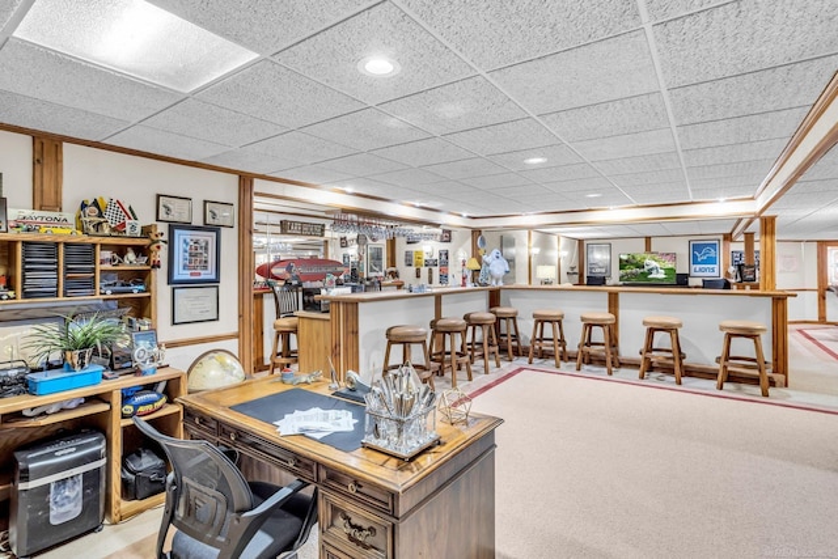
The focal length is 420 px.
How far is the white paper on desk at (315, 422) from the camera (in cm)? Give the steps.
Edge pixels: (275, 421), (354, 427)
True span ≈ 31.1 cm
Span in the image = √((354 - 275)² + (427 - 421)²) = 79 px
Depth = focal length × true span / span in the image = 420 × 31.1 / 79 = 165.3 cm
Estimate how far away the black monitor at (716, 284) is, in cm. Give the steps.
Edge pixels: (701, 283), (731, 283)
True span ≈ 38.3 cm
Span in the image = 731 - 701 = 30 px
Depth = focal length × true span / span in the image = 420 × 38.3 / 30 = 536.2 cm
